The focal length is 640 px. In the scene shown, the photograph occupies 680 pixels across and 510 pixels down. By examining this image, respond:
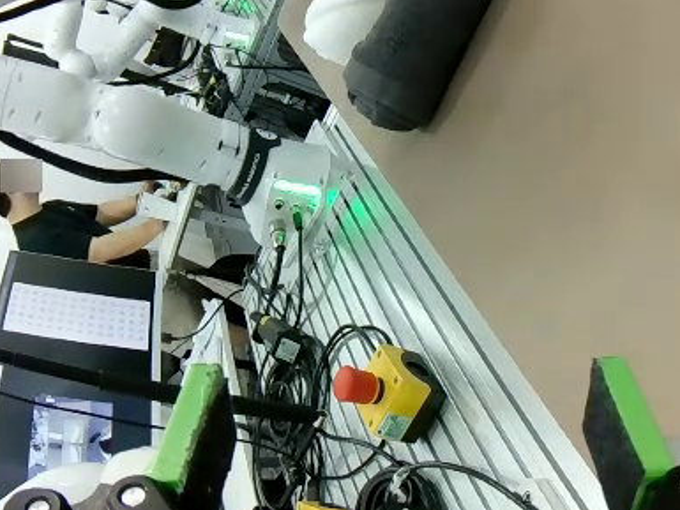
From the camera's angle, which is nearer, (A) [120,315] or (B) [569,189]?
(B) [569,189]

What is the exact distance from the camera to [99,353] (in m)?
1.261

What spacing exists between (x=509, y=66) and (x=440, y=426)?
38.4cm

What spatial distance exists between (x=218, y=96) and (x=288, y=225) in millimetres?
1428

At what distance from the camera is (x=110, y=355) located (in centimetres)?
127.2

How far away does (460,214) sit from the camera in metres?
0.447

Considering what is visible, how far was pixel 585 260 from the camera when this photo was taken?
32.9cm

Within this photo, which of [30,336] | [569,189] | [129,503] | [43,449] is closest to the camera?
[129,503]

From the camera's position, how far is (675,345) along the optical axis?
0.867 ft

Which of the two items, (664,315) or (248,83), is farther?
(248,83)

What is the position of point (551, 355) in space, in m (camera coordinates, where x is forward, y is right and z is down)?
(0.336, 0.115, 0.057)

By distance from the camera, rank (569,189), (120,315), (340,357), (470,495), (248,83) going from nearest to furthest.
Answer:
(569,189) → (470,495) → (340,357) → (120,315) → (248,83)

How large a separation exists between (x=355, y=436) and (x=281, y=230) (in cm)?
39.4

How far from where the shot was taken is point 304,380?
3.141 ft

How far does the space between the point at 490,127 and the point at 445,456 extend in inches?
13.96

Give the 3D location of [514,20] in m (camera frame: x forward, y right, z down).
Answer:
(0.439, 0.128, -0.174)

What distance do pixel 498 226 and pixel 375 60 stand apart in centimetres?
17.0

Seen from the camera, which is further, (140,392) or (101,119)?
(101,119)

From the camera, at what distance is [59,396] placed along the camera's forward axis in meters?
1.147

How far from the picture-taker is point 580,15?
0.373m

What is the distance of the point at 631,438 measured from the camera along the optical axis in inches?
4.26

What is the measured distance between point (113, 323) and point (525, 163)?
113.5cm

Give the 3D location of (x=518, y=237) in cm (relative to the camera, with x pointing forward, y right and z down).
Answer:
(38.5, 11.0, -1.0)
